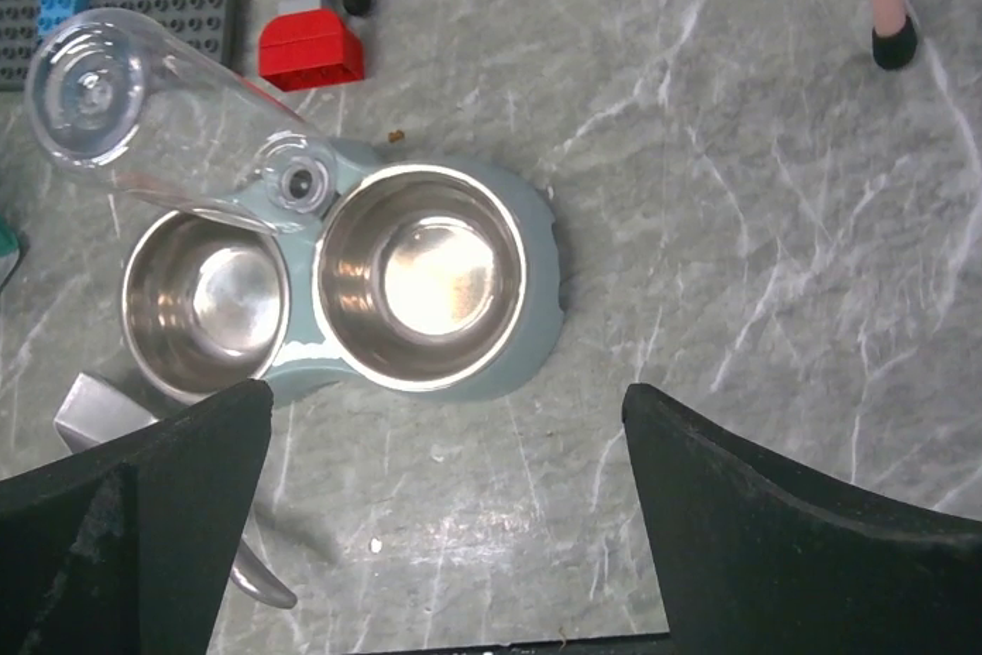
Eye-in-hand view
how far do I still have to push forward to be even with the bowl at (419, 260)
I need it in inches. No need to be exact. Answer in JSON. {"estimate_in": 8}
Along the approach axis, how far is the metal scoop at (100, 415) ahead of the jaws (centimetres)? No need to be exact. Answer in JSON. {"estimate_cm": 15}
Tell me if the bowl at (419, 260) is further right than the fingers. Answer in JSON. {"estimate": false}
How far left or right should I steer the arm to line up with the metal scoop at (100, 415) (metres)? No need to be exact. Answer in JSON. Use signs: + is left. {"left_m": 0.27}
